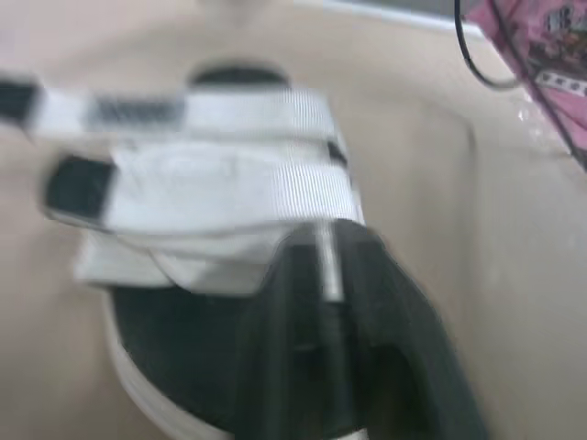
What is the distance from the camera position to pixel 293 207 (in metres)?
0.108

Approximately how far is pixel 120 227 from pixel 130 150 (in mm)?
31

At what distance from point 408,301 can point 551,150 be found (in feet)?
1.149

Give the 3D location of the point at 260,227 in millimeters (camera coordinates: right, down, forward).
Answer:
(-11, 3, 110)

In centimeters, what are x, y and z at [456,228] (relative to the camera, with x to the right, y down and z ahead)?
(10.3, 0.7, 23.2)

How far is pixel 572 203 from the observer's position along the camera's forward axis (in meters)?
0.273

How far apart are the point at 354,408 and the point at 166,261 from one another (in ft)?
0.262

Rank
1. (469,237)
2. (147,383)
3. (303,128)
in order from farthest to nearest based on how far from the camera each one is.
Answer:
(469,237) > (303,128) > (147,383)

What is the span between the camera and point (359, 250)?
0.073 meters

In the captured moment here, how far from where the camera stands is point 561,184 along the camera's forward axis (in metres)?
0.292

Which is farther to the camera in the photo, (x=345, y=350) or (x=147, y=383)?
(x=147, y=383)

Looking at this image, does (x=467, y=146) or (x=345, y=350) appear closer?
(x=345, y=350)

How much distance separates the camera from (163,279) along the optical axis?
0.119 m

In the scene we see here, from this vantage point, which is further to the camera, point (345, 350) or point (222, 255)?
point (222, 255)

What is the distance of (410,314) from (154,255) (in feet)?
0.292

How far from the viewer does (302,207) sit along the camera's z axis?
0.354 ft

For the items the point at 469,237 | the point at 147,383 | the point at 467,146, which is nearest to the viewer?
the point at 147,383

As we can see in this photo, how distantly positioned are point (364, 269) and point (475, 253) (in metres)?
0.175

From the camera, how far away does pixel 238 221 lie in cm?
11.3

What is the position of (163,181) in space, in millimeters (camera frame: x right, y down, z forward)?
(-45, -13, 123)

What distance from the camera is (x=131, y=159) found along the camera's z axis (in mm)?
126

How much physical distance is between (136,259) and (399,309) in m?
0.094

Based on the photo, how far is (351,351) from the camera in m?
0.062
